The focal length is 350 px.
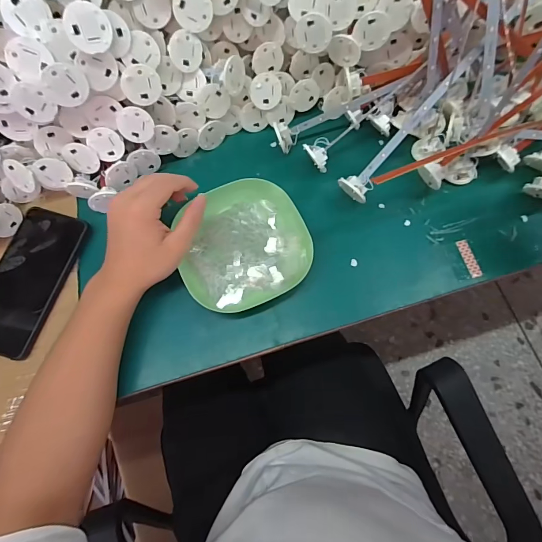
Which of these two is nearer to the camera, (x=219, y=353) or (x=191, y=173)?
(x=219, y=353)

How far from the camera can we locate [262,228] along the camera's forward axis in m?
0.41

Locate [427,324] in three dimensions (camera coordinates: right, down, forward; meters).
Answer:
(0.496, 0.169, 1.120)

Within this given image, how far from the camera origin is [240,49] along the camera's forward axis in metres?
0.43

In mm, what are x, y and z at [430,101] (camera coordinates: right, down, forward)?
(178, -189, 393)

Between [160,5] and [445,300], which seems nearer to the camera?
[160,5]

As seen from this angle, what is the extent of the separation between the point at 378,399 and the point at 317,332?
306 mm

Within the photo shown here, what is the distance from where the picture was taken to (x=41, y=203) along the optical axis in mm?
435

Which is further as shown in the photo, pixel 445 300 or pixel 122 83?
pixel 445 300

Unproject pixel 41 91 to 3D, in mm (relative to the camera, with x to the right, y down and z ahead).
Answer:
(-216, -169, 331)

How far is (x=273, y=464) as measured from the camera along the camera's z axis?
47.7 centimetres

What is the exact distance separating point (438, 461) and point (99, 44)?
118.1 centimetres

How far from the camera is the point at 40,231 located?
527 millimetres

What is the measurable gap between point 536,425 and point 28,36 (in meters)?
1.38

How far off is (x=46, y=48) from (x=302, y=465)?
54.2 cm

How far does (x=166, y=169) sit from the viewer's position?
0.44m

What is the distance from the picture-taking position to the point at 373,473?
0.47 m

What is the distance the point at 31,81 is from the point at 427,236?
43.5 centimetres

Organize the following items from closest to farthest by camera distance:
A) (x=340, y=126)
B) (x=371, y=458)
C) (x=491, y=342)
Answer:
(x=340, y=126)
(x=371, y=458)
(x=491, y=342)

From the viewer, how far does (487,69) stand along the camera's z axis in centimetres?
35.7

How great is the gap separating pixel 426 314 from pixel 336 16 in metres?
0.97

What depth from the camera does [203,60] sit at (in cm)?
40.1

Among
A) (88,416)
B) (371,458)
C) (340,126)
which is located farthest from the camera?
(371,458)
